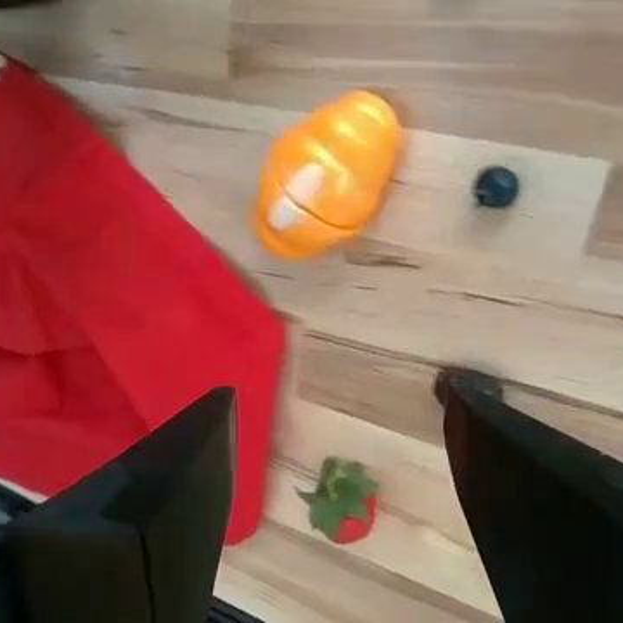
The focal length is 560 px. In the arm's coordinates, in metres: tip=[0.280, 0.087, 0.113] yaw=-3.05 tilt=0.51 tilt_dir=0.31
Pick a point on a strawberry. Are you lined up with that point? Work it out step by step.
Strawberry: at (340, 500)
Going straight down, the gripper lands at: (486, 232)
Gap right in the image: about -0.041 m
Gap up in the image: about -0.128 m
Image right, in the arm's axes = (cos(yaw), sin(yaw)) = (cos(-3.05), sin(-3.05)) = (-0.996, -0.091)
Image up, in the arm's axes = (-sin(yaw), cos(yaw)) = (0.091, -0.996)
Move = gap right * image right + gap up * image up = -0.041 * (-0.996, -0.091) + (-0.128) * (0.091, -0.996) = (0.029, 0.131) m
New position = tip + move = (0.280, 0.087) + (0.029, 0.131) = (0.309, 0.218) m
Length of the move = sqrt(0.029^2 + 0.131^2) = 0.134 m
Lined up (within 0.02 m)? 0.134 >= 0.02, so no
